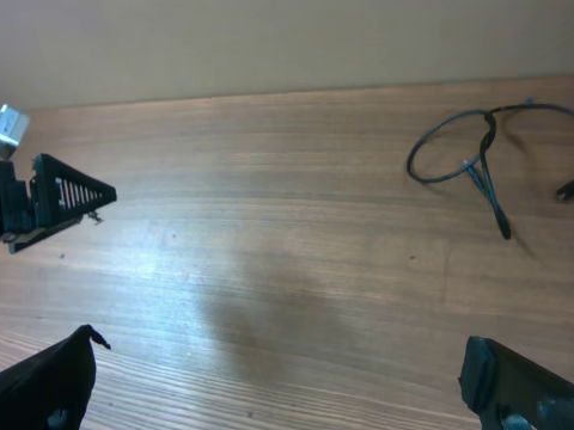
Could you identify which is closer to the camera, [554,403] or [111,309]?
[554,403]

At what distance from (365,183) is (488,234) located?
0.19 metres

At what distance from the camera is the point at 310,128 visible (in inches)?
26.86

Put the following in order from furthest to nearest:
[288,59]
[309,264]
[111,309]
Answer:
[288,59] → [111,309] → [309,264]

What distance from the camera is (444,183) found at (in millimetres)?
571

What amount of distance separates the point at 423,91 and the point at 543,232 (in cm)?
29.6

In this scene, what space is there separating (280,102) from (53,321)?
0.55 m

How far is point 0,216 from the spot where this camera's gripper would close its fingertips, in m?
0.35

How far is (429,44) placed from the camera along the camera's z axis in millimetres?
602

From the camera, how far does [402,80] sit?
0.67 meters

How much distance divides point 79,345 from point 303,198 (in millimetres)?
540

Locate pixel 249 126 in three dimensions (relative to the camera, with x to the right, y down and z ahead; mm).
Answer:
(-70, -166, 722)

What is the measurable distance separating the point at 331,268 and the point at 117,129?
1.827ft

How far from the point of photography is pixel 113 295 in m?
0.63

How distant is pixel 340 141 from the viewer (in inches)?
25.72

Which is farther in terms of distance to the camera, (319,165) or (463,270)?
(319,165)

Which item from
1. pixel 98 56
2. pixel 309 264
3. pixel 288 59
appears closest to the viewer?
pixel 309 264

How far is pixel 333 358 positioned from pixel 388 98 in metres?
0.44

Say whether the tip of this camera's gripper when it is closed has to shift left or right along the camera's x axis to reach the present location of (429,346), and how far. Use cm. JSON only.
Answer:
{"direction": "right", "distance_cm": 17.7}

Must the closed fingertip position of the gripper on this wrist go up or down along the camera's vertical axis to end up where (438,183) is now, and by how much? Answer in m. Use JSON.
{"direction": "up", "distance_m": 0.082}

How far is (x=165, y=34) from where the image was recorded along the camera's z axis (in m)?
0.66

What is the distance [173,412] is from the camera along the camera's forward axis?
51.9 centimetres

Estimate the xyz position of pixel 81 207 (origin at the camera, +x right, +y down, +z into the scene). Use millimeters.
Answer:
(-193, -7, 363)

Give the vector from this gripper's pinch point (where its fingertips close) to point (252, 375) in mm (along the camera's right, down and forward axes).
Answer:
(-44, 180, 421)

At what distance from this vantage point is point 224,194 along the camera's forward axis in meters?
0.67

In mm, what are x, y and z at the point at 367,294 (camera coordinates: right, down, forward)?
(109, 108, 526)
